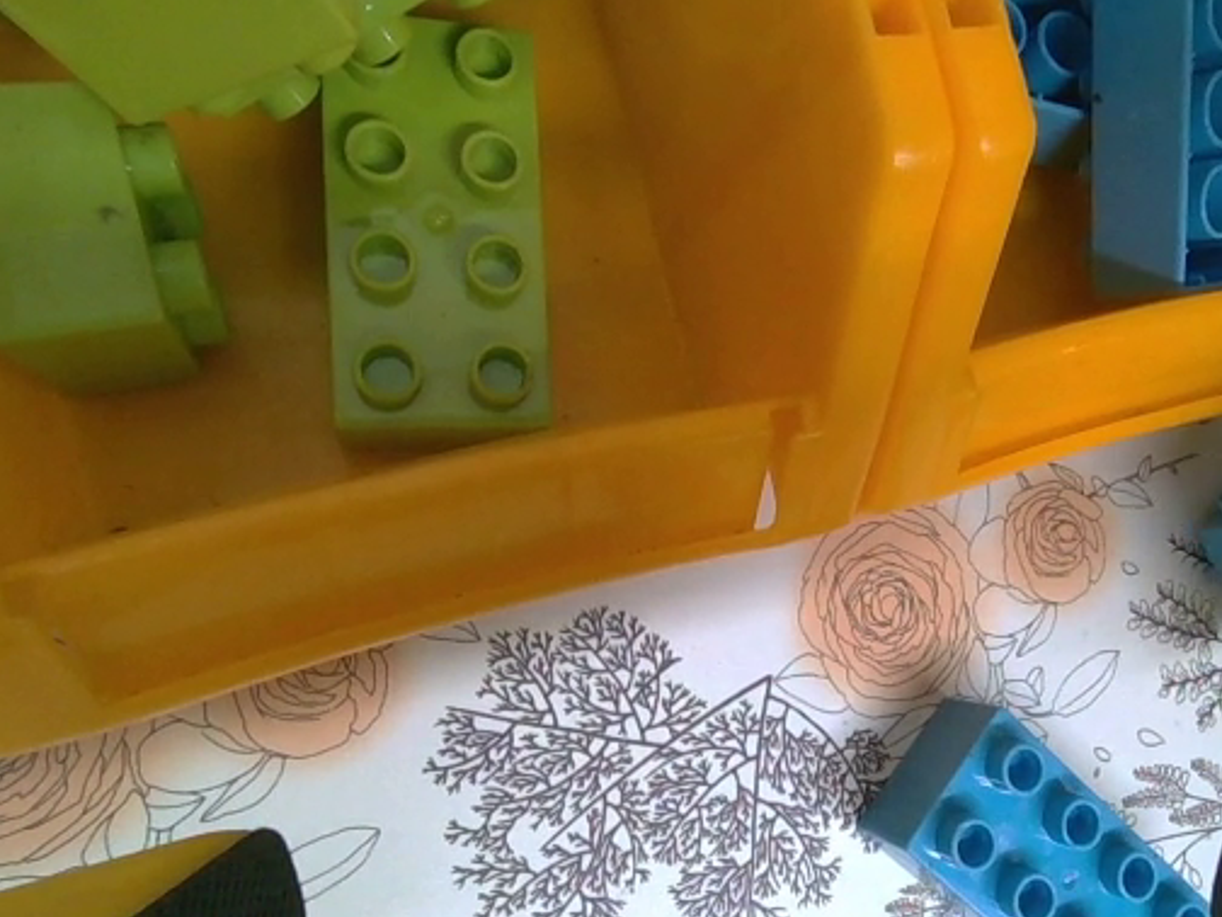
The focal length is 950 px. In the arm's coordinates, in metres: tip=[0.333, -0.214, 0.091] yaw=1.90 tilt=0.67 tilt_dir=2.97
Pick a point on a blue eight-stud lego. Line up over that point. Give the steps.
Blue eight-stud lego: at (1046, 891)
Where the gripper would land: (598, 776)
Gap right in the image ≈ 0.076 m
Gap up in the image ≈ -0.022 m
Image right, in the arm's axes = (cos(yaw), sin(yaw)) = (cos(1.90), sin(1.90)) = (-0.323, 0.946)
Image up, in the arm's axes = (-sin(yaw), cos(yaw)) = (-0.946, -0.323)
Move = gap right × image right + gap up × image up = 0.076 × (-0.323, 0.946) + (-0.022) × (-0.946, -0.323) = (-0.004, 0.079) m
New position = tip + move = (0.333, -0.214) + (-0.004, 0.079) = (0.329, -0.135) m
Length of the move = √((-0.004)² + 0.079²) = 0.079 m
Lined up before the move (within 0.02 m)? 0.079 ≥ 0.02, so no
